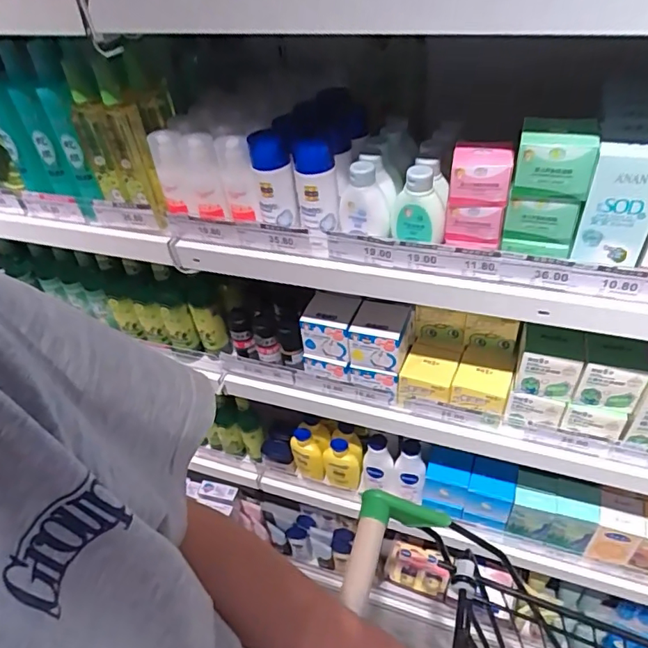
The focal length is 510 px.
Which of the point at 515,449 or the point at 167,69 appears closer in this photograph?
the point at 515,449

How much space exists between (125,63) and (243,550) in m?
0.571

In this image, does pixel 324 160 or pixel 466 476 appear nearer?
pixel 324 160

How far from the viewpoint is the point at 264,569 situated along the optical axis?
0.378m

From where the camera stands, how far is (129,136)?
2.089 ft

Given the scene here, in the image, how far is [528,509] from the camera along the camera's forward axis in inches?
31.89

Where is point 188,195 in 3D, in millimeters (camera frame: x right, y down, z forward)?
(-171, -162, 662)

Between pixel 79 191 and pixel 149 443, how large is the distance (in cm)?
50.0

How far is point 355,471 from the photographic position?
91.9 cm

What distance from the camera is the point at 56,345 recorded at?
276mm

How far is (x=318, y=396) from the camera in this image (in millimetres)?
791

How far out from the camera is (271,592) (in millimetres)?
372

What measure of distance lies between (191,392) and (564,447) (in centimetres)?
54.2

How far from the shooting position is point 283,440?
39.13 inches

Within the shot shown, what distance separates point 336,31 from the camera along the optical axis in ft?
1.385

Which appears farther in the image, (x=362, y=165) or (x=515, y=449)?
(x=515, y=449)

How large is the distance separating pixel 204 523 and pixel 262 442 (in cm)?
63.5

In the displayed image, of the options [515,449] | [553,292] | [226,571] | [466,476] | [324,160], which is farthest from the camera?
[466,476]

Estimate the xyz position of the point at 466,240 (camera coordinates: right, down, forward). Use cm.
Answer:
(14.8, -8.6, 53.1)

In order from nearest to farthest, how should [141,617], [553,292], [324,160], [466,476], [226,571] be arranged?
1. [141,617]
2. [226,571]
3. [553,292]
4. [324,160]
5. [466,476]

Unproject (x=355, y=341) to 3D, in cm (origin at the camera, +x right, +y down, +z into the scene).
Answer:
(4.4, 2.5, 71.2)

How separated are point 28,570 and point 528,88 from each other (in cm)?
52.0

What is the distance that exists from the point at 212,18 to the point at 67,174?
35.3 cm
